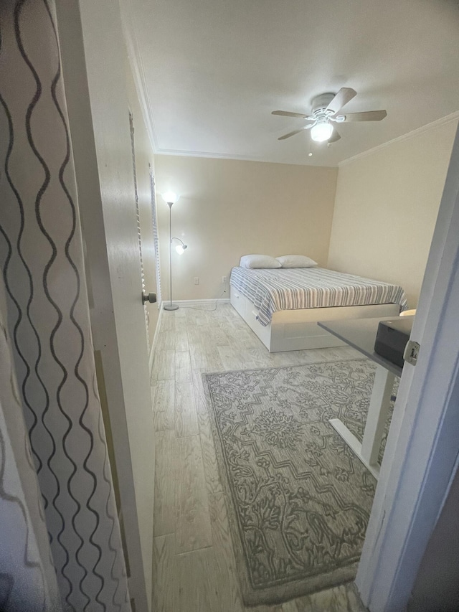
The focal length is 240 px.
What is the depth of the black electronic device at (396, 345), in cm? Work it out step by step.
Edges: (411, 315), (399, 368)
True size ≈ 22.5 cm
Size in the image = sqrt((411 - 399)^2 + (368 - 315)^2) = 54 px
Distance = focal length * true size / size in the image = 240 * 22.5 / 54 = 100.0 cm
